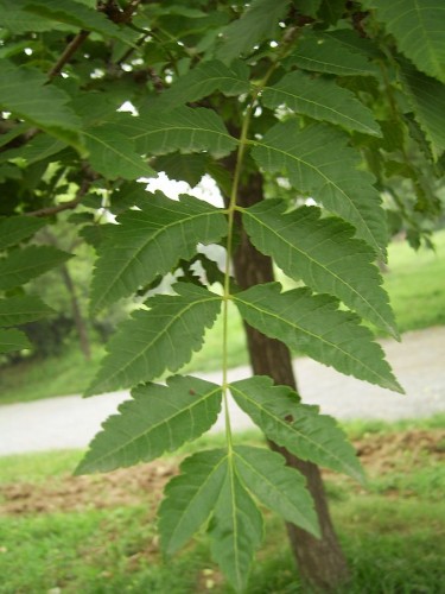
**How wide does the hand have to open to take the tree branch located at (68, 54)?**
0.01 meters

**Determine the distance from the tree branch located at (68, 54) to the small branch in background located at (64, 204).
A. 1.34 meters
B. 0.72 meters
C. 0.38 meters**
C

